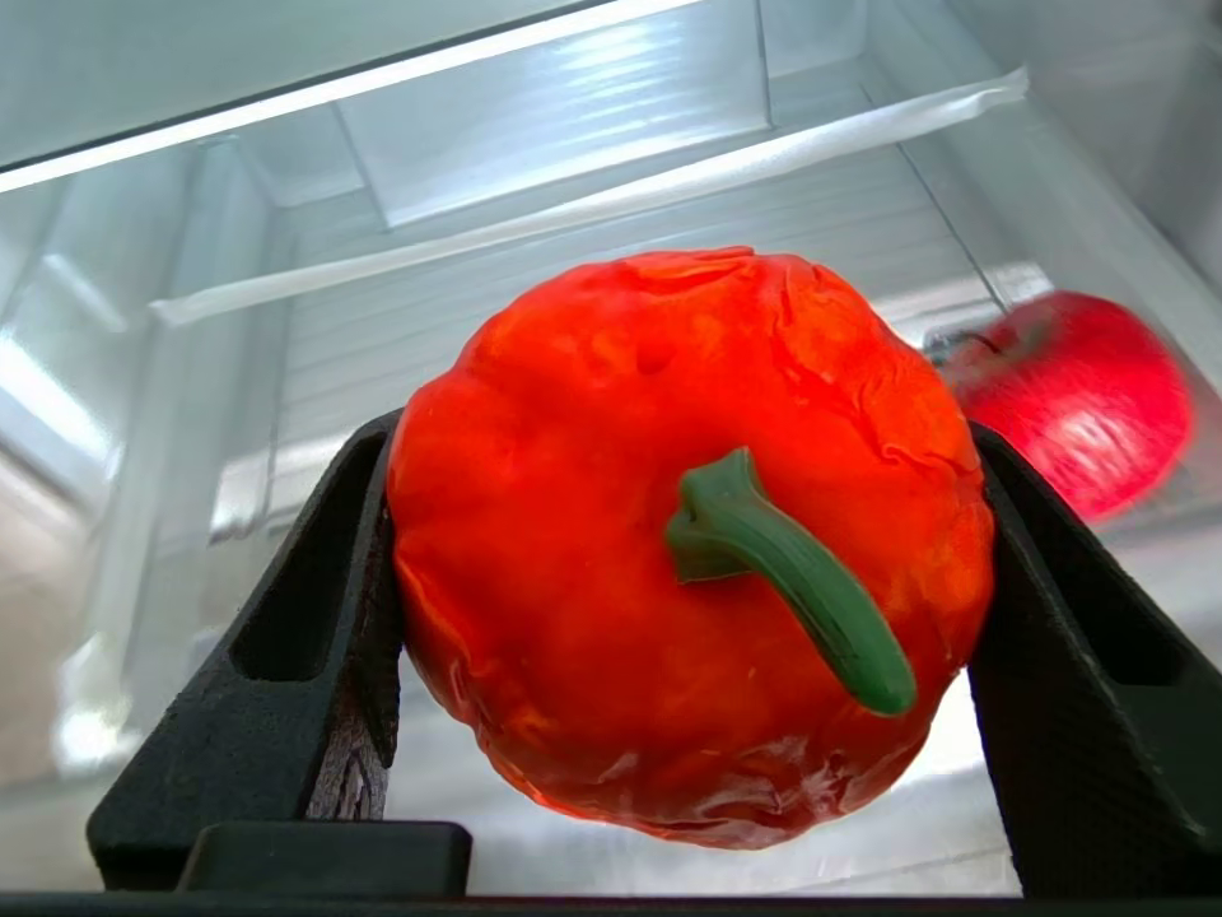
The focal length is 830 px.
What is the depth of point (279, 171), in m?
0.532
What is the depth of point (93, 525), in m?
0.364
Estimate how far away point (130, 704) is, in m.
0.317
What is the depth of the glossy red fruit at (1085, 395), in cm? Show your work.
Actual size ≈ 8.0 cm
Opposite edges: (998, 317), (1171, 471)
Apparent size = sqrt((1171 - 998)^2 + (471 - 317)^2) = 232 px
Depth = focal length * actual size / apparent size = 830 * 8.0 / 232 = 28.6 cm
